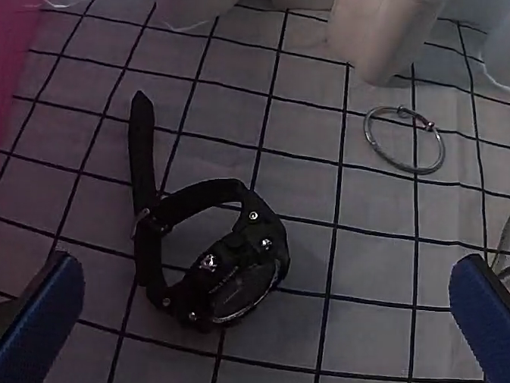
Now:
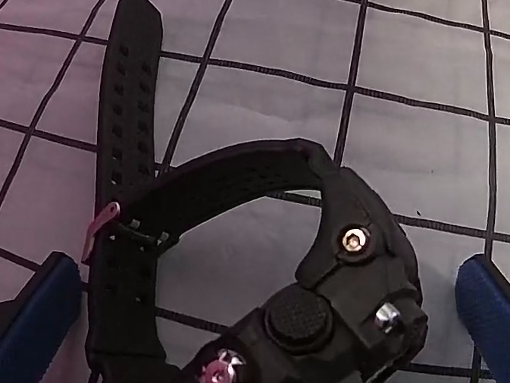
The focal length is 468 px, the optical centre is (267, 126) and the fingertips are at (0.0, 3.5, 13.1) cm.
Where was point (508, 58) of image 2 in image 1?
[356, 128]
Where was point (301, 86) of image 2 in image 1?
[232, 148]
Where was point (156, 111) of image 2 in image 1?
[154, 161]
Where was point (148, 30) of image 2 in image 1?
[148, 115]
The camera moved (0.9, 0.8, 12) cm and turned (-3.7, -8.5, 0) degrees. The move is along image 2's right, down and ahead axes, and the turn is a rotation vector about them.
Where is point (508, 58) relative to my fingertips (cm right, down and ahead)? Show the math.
In image 1: (356, 128)
Lens distortion: too large to triangulate
Depth by eye: about 14.8 cm
Right of the camera: about 8.5 cm
Down from the camera: about -2.4 cm
From the fingertips = (right, down, depth) - fingertips = (8.5, -2.4, 14.8) - (0.0, 3.5, 13.1) = (8.5, -5.9, 1.7) cm
Between the fingers? no
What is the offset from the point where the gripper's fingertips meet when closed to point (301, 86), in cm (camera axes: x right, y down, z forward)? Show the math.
In image 1: (232, 148)
Lens distortion: small
Corrected for the turn = (232, 148) rotated by (3.7, 8.5, 0) degrees = (302, 118)
Disparity in y = 118 - 86 = 32 px
Pixels from centre = 118 - 126 = -8 px
Depth = (focal length * move down - pixels from centre * move ahead) / disparity = (468 * 0.8 - (-8) * 12) / 32 = (374.4 - (-96)) / 32 = 470.4 / 32 = 14.7 cm
Right of the camera = (x - centre x) * depth / focal length = (301 - 267) * 14.7 / 468 = 1.1 cm
Down from the camera = (y - centre y) * depth / focal length = (86 - 126) * 14.7 / 468 = -1.3 cm
From the fingertips = (right, down, depth) - fingertips = (1.1, -1.3, 14.7) - (0.0, 3.5, 13.1) = (1.1, -4.8, 1.6) cm
Between the fingers? no
